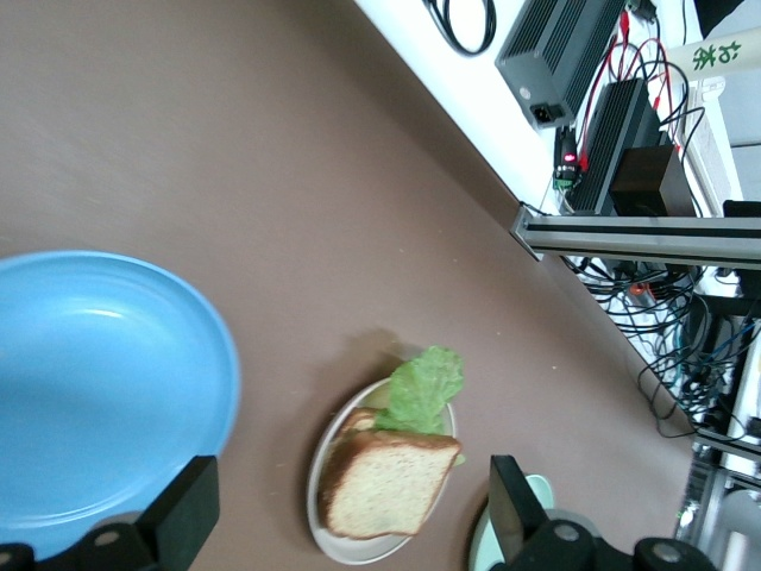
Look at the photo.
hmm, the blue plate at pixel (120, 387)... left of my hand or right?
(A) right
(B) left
(B)
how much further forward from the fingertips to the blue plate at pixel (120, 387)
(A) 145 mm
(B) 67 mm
(A)
